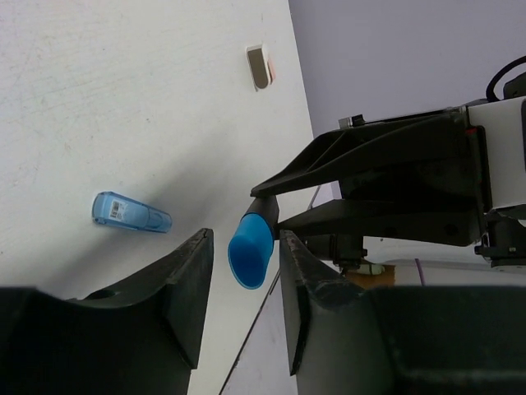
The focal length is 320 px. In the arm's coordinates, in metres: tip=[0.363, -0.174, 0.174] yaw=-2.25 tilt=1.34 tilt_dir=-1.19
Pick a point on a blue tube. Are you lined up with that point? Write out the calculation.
Blue tube: pixel (251, 247)
Going straight down, the gripper lands at: (245, 236)
Gap right in the image ~ -0.006 m
Gap up in the image ~ -0.005 m
Image right, in the arm's axes = (cos(yaw), sin(yaw)) = (cos(-2.25), sin(-2.25)) = (-0.628, -0.778)
Image up, in the arm's axes = (-sin(yaw), cos(yaw)) = (0.778, -0.628)
Move = gap right * image right + gap up * image up = -0.006 * (-0.628, -0.778) + (-0.005) * (0.778, -0.628) = (0.000, 0.008) m
New position = tip + move = (0.363, -0.174) + (0.000, 0.008) = (0.363, -0.166) m
Length of the move = sqrt(0.000**2 + 0.008**2) = 0.008 m
Lined up (within 0.02 m)? 0.008 < 0.02, so yes
